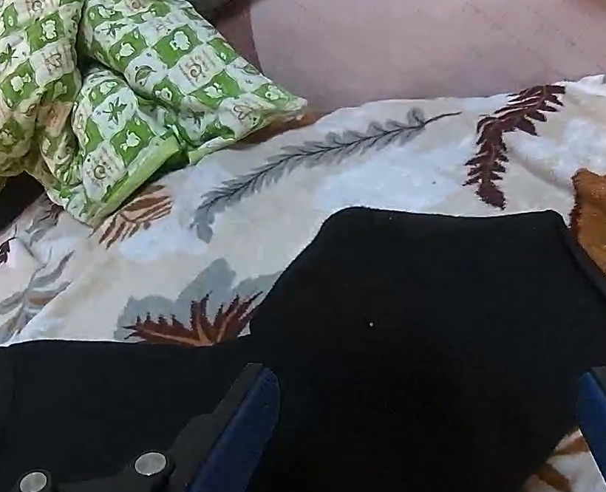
Q1. How far apart, point to point, are the green checked quilt at pixel (72, 65) and the surface at (179, 208) (cm)?
A1. 22.4 cm

Q2. How far apart, point to point, are the pink sheet at pixel (525, 29) and the surface at (270, 56) (cm)?
A2. 27.2 cm

Q3. How far apart, point to point, are the surface at (428, 31) and the surface at (318, 9) (cm)?
A3. 11.9 cm

Q4. How far apart, point to point, are the surface at (601, 289) and the surface at (124, 115) (cm)?
A4. 43.8 cm

